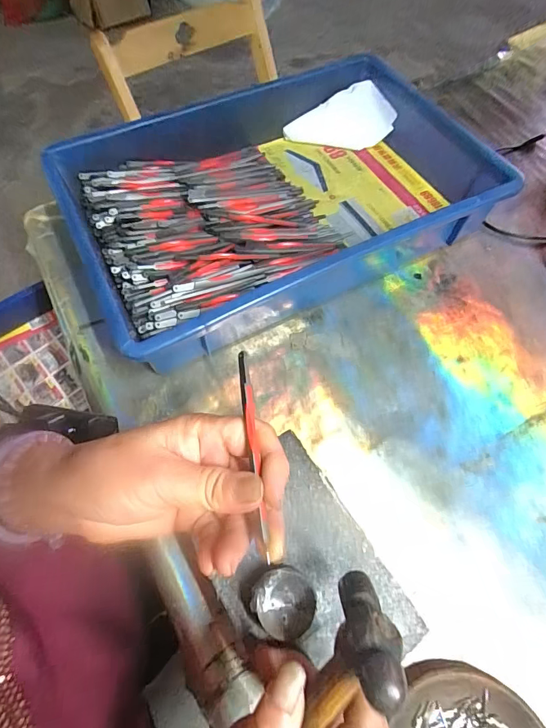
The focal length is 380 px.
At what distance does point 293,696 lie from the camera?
17.3cm

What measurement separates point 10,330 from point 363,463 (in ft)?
2.266

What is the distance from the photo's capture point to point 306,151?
1.683 ft

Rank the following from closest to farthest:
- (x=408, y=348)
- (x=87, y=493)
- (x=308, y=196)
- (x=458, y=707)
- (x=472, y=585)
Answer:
(x=87, y=493)
(x=458, y=707)
(x=472, y=585)
(x=408, y=348)
(x=308, y=196)

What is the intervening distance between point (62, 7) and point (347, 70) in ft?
7.327

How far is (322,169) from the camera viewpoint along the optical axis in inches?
19.19

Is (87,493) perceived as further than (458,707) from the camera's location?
No

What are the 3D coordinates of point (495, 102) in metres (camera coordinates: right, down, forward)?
(0.334, -0.394, 0.576)

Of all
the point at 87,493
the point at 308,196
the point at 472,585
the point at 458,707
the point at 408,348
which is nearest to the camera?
the point at 87,493

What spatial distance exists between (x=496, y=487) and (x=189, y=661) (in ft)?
0.900

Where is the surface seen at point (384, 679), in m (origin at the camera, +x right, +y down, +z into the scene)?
(0.043, 0.123, 0.149)

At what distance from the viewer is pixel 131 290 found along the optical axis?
35.7 centimetres

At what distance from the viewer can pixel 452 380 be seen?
1.210 ft

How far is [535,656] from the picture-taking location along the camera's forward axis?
27.1cm

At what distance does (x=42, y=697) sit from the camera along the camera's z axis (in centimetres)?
21.8

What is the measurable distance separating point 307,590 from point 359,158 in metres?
0.503

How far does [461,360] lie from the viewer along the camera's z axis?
0.378m

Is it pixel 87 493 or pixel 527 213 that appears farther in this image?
pixel 527 213

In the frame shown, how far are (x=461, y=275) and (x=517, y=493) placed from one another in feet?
0.758

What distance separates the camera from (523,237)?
455 millimetres

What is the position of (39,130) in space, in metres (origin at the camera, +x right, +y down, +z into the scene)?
(-0.928, -0.926, 1.522)

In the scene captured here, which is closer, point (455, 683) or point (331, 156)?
point (455, 683)

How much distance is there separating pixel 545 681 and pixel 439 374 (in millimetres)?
236
